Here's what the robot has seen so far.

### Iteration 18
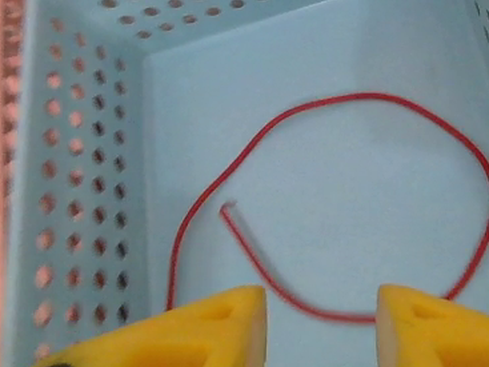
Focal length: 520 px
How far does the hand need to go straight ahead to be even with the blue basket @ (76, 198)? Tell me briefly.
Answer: Approx. 12cm.

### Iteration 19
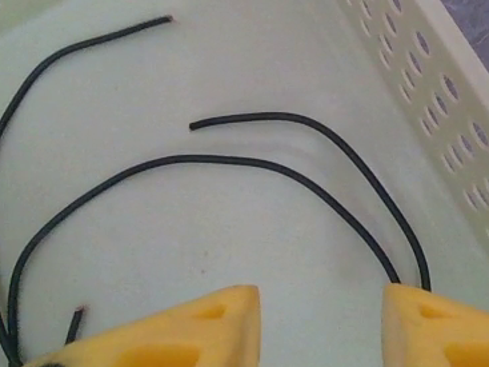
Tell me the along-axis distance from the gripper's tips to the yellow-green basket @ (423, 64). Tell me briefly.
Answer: 8cm from the fingertips.
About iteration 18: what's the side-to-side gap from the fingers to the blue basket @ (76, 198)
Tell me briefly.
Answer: Around 11cm left.
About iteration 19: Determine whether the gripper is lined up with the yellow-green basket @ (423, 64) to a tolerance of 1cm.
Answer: no
